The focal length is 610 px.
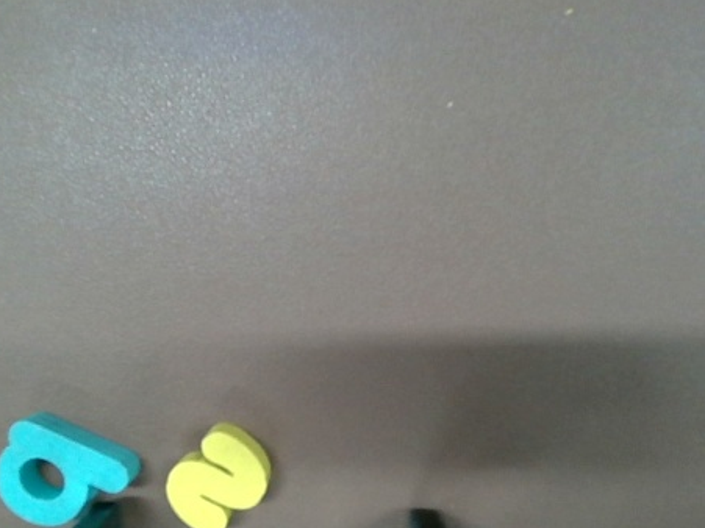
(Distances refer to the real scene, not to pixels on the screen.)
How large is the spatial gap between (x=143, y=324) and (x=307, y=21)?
0.270 ft

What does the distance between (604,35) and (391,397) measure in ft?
0.312

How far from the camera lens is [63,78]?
14.5 cm

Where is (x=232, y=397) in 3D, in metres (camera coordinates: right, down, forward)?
(-0.030, 0.033, 0.146)

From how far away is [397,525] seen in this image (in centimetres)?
14.5

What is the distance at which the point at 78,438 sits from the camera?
0.141 metres

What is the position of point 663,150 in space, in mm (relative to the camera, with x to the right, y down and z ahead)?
(69, -25, 142)

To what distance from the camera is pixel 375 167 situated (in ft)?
0.472

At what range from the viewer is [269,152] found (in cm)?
14.4

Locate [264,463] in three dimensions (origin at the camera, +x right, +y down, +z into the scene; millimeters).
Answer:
(-21, 47, 139)

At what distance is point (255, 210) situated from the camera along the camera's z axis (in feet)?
0.475

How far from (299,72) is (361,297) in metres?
0.055

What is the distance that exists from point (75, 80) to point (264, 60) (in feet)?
0.153

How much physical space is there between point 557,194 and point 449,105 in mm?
32

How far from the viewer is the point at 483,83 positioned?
5.63 inches

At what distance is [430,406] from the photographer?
14.4 centimetres

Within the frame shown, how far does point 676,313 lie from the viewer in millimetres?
143

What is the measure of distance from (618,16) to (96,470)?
0.159 m
